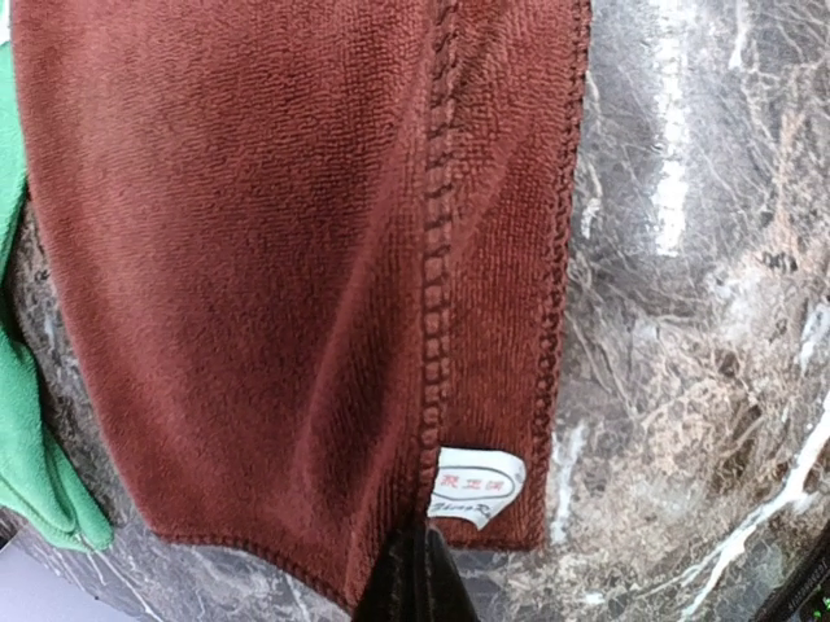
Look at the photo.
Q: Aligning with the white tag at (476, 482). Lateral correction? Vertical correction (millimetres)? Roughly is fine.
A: 16 to the right, 5 up
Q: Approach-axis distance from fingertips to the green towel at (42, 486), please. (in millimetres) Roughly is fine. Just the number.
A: 37
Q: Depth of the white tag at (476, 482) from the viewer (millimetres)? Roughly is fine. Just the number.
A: 105
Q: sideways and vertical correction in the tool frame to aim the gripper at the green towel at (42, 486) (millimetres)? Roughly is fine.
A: 167 to the left, 44 down
